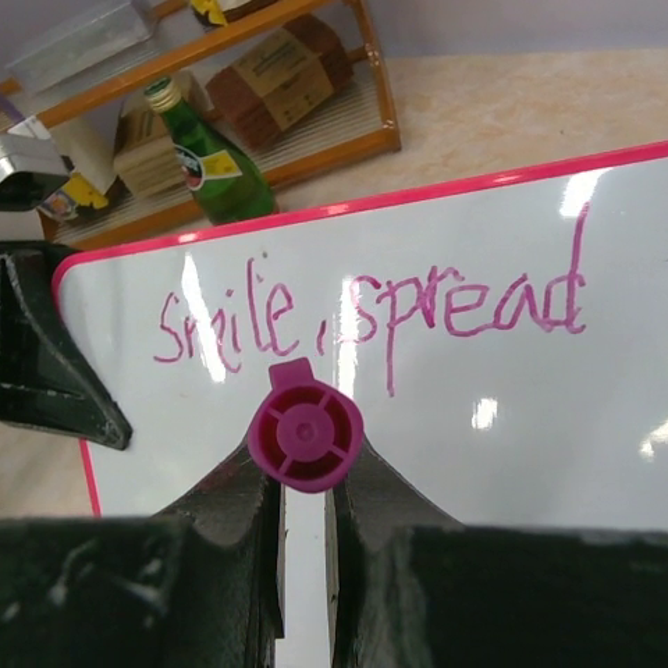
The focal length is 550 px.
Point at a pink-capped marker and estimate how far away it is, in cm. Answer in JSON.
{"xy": [305, 432], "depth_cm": 8.8}
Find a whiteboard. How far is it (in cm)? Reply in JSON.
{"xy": [543, 334], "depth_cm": 22.0}
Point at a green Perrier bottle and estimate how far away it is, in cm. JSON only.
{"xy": [224, 181], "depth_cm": 48.6}
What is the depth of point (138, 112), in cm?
66.5
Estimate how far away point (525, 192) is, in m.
0.214
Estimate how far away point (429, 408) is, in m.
0.241
